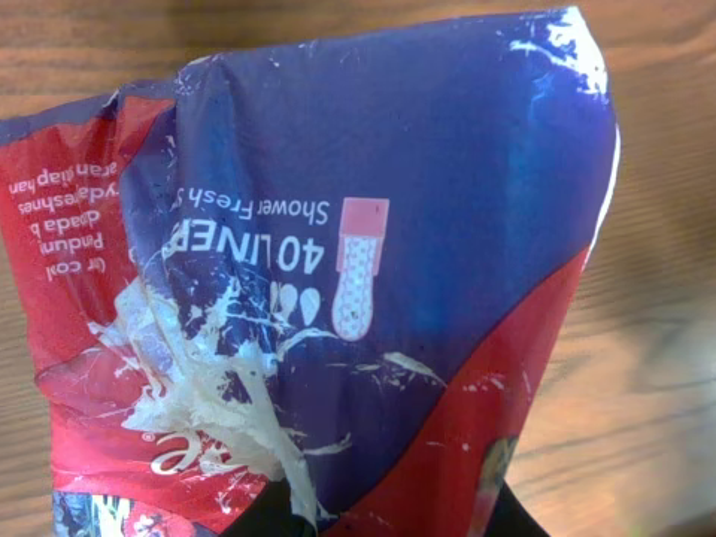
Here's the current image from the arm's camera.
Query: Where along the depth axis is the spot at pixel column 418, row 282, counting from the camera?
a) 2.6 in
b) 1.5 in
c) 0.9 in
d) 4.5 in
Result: a)
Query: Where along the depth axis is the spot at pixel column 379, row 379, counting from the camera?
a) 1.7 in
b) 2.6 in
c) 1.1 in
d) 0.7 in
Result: b)
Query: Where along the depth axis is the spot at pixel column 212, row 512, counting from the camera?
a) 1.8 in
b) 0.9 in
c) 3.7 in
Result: c)
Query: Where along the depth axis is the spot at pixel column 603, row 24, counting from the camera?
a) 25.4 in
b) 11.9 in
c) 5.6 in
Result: b)
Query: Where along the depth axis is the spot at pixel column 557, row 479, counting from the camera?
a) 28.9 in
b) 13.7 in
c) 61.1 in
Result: b)
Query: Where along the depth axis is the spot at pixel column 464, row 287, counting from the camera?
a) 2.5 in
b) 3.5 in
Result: a)
